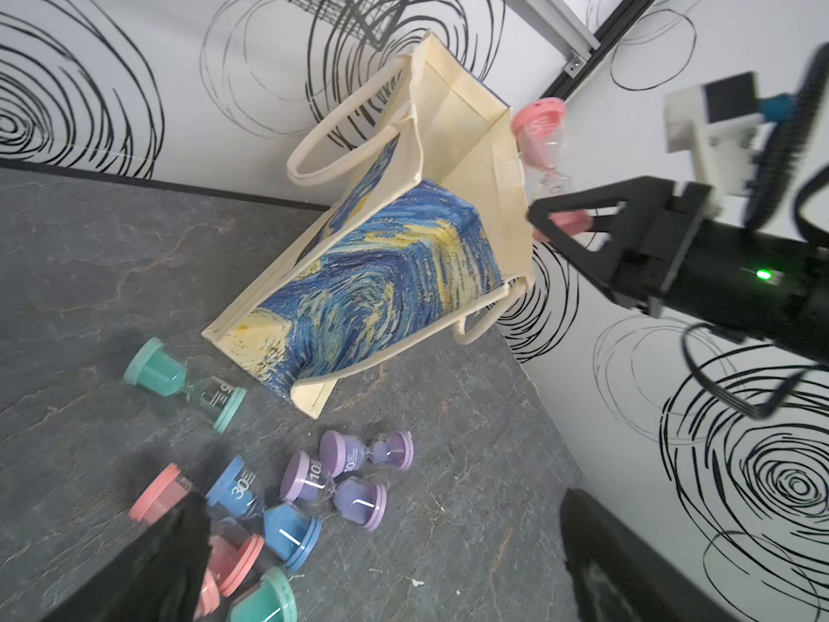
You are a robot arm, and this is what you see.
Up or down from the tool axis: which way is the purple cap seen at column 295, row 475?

Shift down.

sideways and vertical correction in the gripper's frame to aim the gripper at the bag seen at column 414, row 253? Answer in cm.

Move the gripper 2.8 centimeters right and 3.8 centimeters down.

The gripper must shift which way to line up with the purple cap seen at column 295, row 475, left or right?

Hmm, left.

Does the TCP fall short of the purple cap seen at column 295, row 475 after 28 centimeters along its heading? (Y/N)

N

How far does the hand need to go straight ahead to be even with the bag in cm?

Approximately 25.2 centimeters.

